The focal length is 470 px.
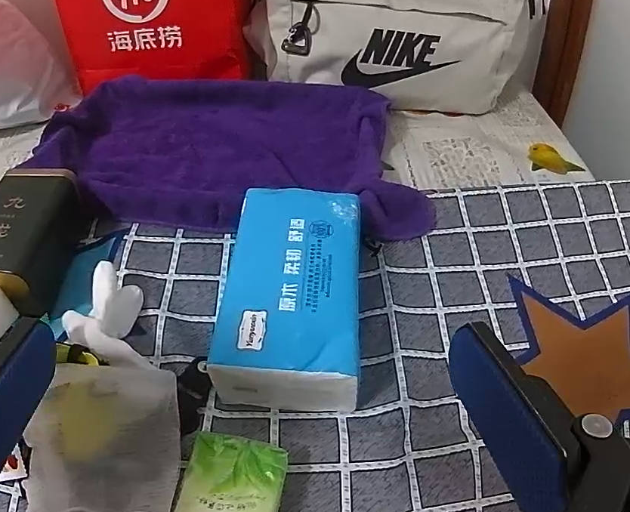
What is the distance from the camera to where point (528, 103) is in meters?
0.582

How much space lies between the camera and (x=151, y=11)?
0.455 metres

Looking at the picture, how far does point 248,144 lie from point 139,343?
0.813 feet

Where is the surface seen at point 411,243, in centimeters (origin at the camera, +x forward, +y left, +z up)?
(39.6, -8.3, 0.9)

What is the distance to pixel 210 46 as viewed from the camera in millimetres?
492

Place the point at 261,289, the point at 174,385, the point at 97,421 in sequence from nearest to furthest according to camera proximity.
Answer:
the point at 97,421 → the point at 174,385 → the point at 261,289

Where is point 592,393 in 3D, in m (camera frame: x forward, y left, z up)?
(0.293, -0.209, -0.109)

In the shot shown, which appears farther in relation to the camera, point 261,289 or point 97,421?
point 261,289

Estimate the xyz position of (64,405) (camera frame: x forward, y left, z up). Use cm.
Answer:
(23.1, 14.0, -9.1)

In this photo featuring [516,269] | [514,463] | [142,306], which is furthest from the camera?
[516,269]

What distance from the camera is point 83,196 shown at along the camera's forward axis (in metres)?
0.378

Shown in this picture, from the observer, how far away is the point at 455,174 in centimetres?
47.0

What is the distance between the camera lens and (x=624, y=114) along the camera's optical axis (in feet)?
1.814

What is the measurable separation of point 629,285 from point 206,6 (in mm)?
529

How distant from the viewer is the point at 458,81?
51.7cm

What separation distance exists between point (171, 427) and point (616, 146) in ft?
2.255

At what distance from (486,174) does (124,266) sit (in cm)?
37.1

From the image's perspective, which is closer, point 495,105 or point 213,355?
point 213,355

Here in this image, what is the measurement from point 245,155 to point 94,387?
29.5 centimetres

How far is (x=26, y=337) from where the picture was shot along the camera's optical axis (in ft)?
0.290

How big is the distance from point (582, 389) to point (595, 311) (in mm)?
83

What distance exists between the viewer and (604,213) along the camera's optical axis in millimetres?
404

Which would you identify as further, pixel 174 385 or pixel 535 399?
pixel 174 385
